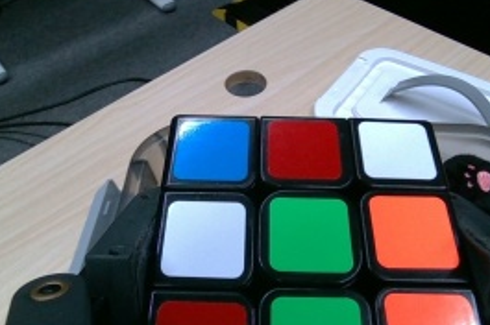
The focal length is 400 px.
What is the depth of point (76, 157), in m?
0.41
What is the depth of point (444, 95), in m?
0.45
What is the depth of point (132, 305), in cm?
7.1
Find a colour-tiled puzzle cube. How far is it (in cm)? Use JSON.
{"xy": [311, 257], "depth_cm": 7.8}
